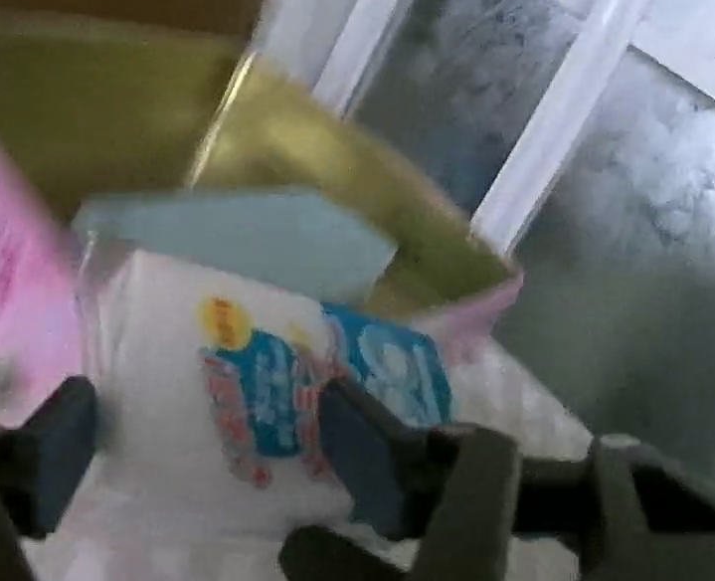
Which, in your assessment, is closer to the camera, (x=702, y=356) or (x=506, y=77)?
(x=702, y=356)

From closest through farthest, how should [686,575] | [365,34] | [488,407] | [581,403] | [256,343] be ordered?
[686,575] < [256,343] < [488,407] < [581,403] < [365,34]

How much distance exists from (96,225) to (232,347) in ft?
0.67

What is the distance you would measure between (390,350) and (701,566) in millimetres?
118

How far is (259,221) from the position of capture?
40.4cm

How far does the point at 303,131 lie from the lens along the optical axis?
1.809 ft

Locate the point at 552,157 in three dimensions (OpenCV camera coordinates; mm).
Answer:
(154, -100, 558)

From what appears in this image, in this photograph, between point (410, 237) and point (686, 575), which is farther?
point (410, 237)

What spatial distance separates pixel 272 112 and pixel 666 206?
1.035 ft

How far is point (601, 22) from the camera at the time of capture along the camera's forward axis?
51.1cm

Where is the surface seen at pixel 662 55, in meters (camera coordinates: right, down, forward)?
(0.236, -0.167, 0.502)

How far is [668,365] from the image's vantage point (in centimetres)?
54.2

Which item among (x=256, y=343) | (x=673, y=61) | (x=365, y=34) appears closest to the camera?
(x=256, y=343)

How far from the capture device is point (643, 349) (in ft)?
1.81

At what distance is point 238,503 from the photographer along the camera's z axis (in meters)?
0.14

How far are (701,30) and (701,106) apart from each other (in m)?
0.06

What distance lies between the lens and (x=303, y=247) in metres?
0.40

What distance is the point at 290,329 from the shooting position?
0.16 m

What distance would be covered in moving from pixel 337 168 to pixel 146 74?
0.16m

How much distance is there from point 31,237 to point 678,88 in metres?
0.46

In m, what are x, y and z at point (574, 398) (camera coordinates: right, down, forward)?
(0.181, 0.090, 0.591)

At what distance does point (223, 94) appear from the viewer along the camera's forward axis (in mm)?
577

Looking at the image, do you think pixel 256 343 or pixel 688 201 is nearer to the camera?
pixel 256 343
